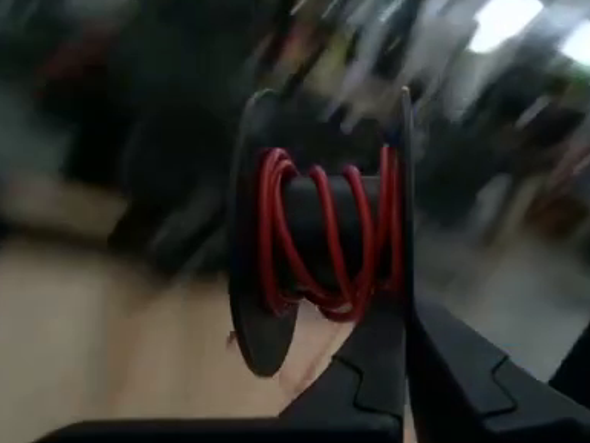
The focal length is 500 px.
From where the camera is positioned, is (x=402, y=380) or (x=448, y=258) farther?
(x=448, y=258)

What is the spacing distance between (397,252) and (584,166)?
412.6 centimetres

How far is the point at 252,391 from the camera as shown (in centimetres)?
54.6

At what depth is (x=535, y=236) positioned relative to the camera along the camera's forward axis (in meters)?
3.744

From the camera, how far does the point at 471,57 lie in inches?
135.92

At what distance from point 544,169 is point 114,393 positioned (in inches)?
149.56

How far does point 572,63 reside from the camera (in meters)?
3.473

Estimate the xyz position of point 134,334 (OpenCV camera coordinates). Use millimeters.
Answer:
(-173, 124, 566)

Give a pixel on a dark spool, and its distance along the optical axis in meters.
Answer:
[317,238], 0.118 meters

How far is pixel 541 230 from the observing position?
372.9 centimetres

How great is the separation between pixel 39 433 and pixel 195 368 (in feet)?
0.531

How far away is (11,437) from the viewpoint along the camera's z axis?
40.8cm

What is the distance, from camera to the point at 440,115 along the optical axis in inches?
137.66

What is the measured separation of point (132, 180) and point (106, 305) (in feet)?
0.511

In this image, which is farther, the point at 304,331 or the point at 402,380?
the point at 304,331

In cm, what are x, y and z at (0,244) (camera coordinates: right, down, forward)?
(-34.8, 2.8, 63.8)

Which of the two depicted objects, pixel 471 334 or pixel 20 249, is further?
pixel 20 249

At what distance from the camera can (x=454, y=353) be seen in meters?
0.073
